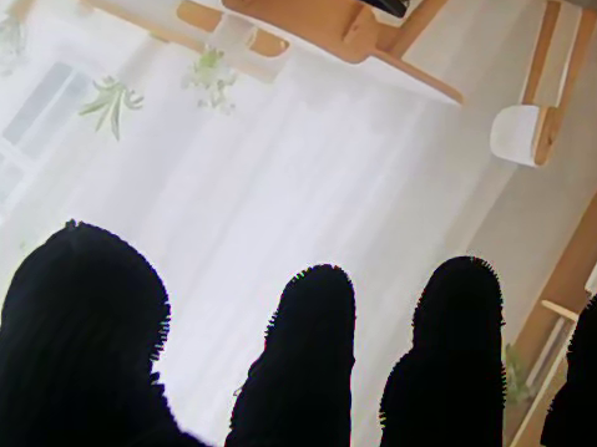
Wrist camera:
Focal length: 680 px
whether the spot at pixel column 505, row 285 is farther from the viewer than the spot at pixel column 241, row 70
No
what is distance between the spot at pixel column 183, row 406 and the spot at pixel column 241, row 70
0.288 m
Where along the depth axis is the spot at pixel column 327, row 97, counting from the camera?
0.577 m
What is the Euclidean distance between the spot at pixel column 201, row 156 and the spot at pixel column 214, row 189?
0.035 m
What is the distance between the camera and the spot at pixel column 183, row 406?
0.572 m
Find the depth of the spot at pixel column 214, row 189.
0.601 m
Please determine how far apart the spot at pixel column 327, row 97 and the spot at pixel column 372, row 32 are.
0.068 m
